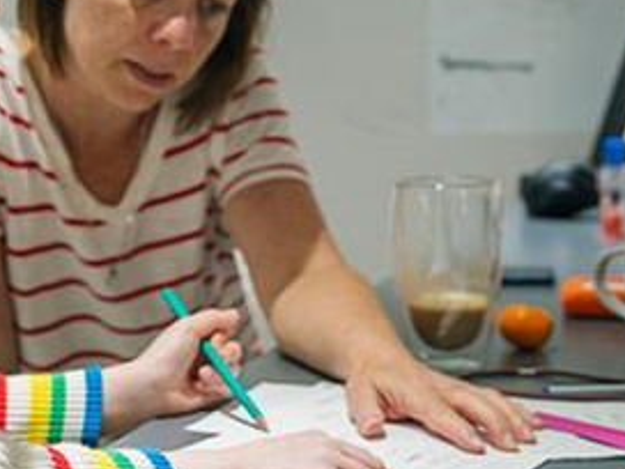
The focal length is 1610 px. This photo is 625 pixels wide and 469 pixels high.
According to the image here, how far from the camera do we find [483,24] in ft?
7.96

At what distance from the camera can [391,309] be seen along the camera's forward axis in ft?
5.47

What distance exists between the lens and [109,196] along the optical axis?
1673 mm

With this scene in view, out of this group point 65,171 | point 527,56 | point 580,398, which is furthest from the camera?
point 527,56

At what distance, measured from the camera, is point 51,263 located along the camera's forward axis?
1.64 meters

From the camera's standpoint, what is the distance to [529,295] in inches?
67.0

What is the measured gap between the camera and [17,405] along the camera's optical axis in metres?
1.21

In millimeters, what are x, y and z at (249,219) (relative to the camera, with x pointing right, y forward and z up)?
(-64, 1630, 15)

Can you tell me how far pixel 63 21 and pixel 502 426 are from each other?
715mm

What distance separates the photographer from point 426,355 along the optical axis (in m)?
1.42

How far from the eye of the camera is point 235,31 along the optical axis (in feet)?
5.42

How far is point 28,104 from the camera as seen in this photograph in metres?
1.62

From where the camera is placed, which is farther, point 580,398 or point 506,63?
point 506,63

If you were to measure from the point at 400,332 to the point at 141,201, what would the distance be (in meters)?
0.32

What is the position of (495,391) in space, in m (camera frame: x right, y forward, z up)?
(0.14, 1.21, -0.12)

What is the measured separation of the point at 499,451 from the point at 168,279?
0.67 meters

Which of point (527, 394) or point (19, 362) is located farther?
point (19, 362)

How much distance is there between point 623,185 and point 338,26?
0.62m

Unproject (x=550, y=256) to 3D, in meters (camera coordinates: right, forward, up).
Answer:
(0.28, 1.91, -0.03)

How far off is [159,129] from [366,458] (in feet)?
2.41

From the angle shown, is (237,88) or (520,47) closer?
(237,88)

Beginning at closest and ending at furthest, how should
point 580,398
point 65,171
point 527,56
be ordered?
1. point 580,398
2. point 65,171
3. point 527,56

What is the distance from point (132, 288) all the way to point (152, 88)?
244mm
